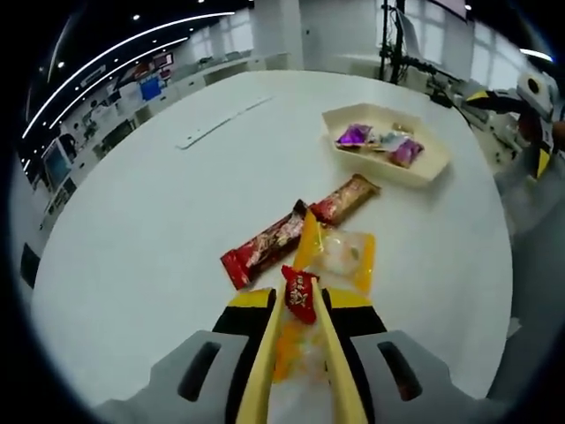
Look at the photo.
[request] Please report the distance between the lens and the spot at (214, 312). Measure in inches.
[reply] 5.1 in
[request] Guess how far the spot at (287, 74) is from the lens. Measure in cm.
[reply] 69.5 cm
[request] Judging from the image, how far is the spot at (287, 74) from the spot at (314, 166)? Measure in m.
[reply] 0.730 m
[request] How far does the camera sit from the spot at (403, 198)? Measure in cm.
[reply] 19.0 cm
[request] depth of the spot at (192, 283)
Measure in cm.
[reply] 14.7 cm
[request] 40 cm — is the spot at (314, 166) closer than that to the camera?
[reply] Yep
